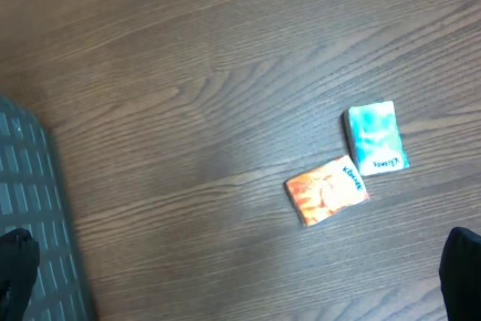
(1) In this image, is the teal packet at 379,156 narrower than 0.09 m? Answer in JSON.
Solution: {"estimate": true}
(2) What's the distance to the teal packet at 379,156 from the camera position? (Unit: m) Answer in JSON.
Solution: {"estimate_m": 0.375}
